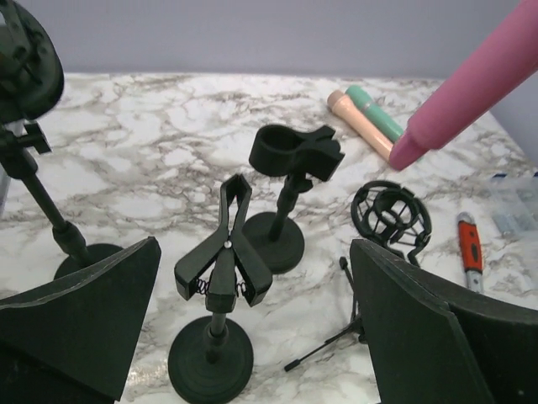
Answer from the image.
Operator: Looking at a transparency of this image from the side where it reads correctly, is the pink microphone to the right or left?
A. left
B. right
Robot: B. right
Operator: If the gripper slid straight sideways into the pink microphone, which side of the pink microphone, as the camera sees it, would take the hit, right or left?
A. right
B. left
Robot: B. left
